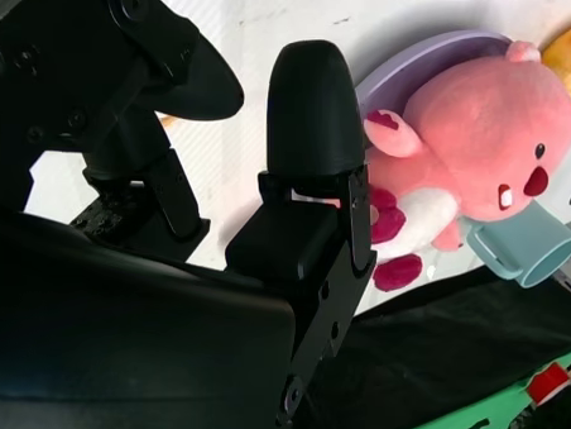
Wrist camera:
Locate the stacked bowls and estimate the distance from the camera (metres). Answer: No stacked bowls in view, so I can't say.
Is there a plate in view? (Y/N) Answer: Y.
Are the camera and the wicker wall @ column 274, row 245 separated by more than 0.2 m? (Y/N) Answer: No wicker wall in view, so I can't say.
Does this frame include the doll? (Y/N) Answer: Y.
